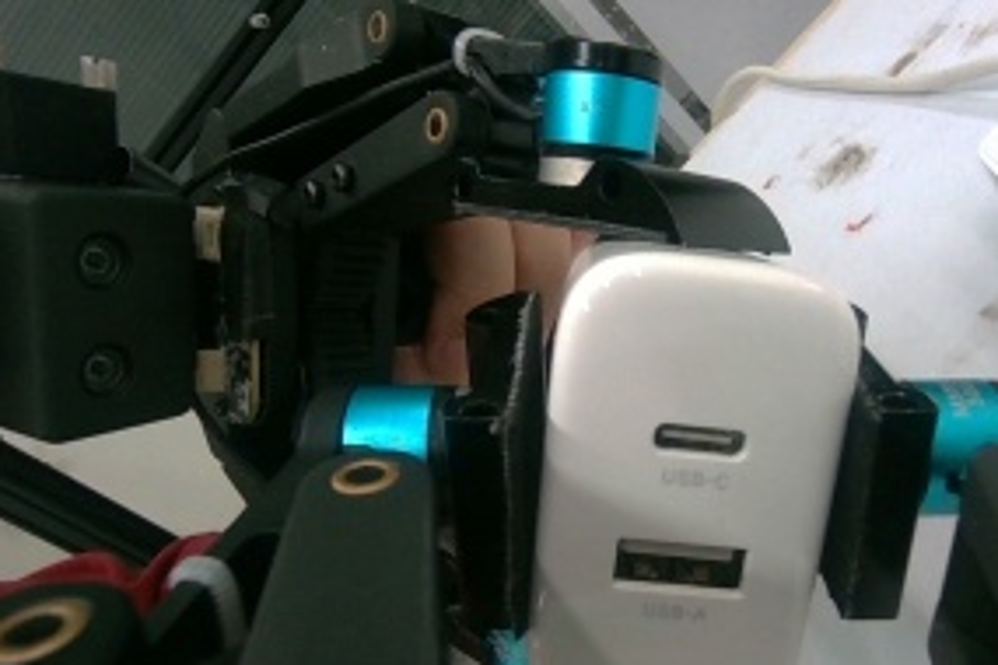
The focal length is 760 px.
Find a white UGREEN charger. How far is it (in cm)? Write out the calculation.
Pixel: (709, 344)
Edges: (544, 476), (829, 506)
Span in pixels = sqrt((829 - 544)^2 + (506 - 476)^2) = 287 px
Real span ≈ 3.4 cm
Depth = focal length * real span / span in pixels = 760 * 3.4 / 287 = 9.0 cm
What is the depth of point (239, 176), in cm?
14.7
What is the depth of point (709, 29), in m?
2.05
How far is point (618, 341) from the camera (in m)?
0.09
